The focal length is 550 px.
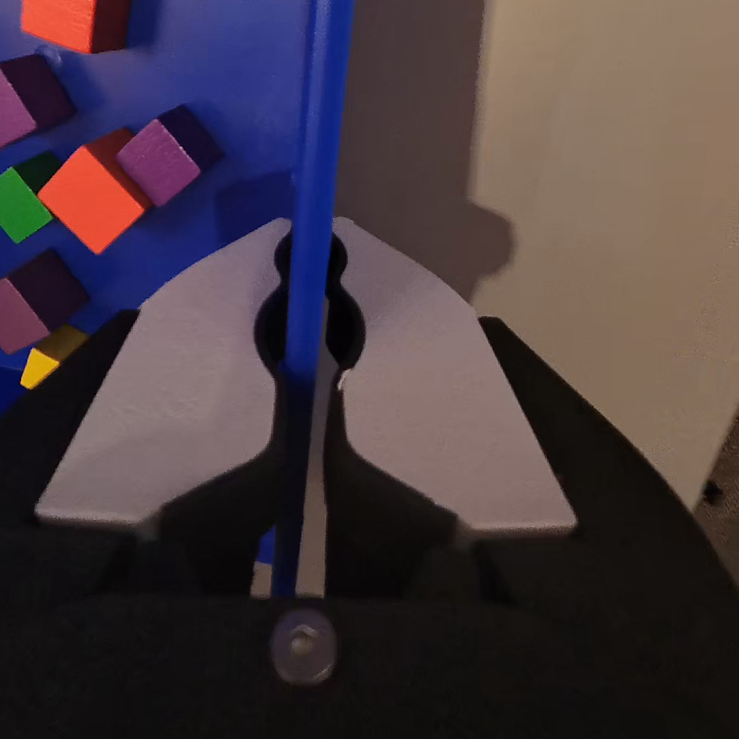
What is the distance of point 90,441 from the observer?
71mm

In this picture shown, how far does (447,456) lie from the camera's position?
0.249 feet

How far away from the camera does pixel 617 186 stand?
6.36 inches

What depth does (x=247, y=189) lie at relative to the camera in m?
0.17

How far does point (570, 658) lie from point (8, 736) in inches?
1.86

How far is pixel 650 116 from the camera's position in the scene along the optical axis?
0.15 meters

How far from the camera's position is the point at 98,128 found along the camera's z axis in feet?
0.51

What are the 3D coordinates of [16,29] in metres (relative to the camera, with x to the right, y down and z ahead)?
(-0.107, -0.103, 0.140)

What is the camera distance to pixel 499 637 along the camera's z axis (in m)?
0.06

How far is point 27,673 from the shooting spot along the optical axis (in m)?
0.05

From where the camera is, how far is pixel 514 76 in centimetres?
14.5

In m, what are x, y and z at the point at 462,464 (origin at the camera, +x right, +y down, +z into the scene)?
(0.011, 0.011, 0.075)

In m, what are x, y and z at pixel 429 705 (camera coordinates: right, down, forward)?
(0.004, 0.027, 0.053)
